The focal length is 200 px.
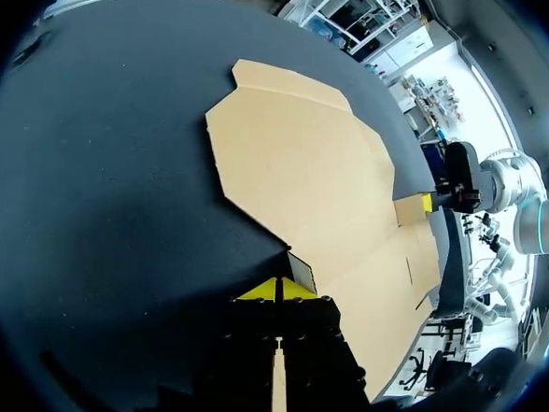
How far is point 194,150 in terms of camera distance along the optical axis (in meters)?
0.11

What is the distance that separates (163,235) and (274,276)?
0.07 m

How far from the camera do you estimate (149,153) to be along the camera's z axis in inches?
3.79

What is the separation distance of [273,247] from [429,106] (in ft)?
16.21

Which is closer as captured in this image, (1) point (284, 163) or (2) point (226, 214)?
(2) point (226, 214)

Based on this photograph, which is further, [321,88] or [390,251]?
[321,88]

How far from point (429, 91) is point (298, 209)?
16.520 feet

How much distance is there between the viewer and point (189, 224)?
0.326 ft

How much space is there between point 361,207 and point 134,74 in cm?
24.0

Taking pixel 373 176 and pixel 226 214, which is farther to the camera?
pixel 373 176

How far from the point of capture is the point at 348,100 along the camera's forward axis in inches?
10.44

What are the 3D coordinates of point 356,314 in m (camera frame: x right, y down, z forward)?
(0.071, 0.094, 0.142)

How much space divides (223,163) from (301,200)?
2.42 inches

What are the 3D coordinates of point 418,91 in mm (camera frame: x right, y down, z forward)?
(3032, -2456, 2797)

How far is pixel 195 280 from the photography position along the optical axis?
9.2 centimetres

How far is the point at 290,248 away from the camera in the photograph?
12.8 cm

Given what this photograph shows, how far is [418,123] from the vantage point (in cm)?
306.2

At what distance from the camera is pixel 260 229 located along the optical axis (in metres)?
0.12

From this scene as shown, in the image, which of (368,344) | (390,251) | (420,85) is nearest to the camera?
(368,344)

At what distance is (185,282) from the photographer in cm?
8.9

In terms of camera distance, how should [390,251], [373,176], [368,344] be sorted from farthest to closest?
[373,176] > [390,251] > [368,344]

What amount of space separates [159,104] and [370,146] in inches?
9.97

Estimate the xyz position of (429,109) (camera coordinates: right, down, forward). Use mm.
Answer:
(3403, -2142, 2936)
